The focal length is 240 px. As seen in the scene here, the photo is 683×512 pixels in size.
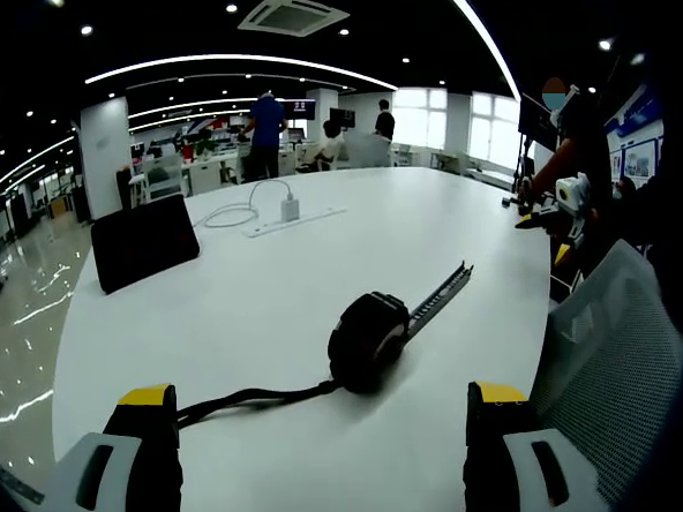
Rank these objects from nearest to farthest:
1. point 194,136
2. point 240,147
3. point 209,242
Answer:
point 209,242
point 240,147
point 194,136

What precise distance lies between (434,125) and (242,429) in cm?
658.3

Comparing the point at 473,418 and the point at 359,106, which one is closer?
the point at 473,418

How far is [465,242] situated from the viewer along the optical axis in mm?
557

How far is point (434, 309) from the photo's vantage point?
1.058 ft

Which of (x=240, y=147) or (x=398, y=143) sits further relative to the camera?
(x=398, y=143)

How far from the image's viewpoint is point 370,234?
56.2cm

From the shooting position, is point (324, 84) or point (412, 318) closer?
point (412, 318)

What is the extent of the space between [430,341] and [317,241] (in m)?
0.319

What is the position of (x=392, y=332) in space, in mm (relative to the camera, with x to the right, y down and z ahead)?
(46, 67, 207)

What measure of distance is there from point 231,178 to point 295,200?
320.0 cm

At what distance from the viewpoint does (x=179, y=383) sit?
201 mm

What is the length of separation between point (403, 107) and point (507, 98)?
2.862m

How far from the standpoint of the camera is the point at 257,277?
393mm

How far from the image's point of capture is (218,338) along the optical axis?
269 mm

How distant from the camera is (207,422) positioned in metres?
0.169

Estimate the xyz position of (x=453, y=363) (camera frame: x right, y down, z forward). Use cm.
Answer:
(13.4, 12.5, 24.8)

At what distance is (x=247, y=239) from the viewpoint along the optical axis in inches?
20.62

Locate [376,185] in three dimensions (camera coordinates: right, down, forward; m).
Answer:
(0.161, -0.325, 1.086)

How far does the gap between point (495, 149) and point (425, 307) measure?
5.783 metres

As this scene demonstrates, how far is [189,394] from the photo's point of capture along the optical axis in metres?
0.192

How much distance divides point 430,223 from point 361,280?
0.372 meters

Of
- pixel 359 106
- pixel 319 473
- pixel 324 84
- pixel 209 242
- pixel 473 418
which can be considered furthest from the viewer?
pixel 359 106
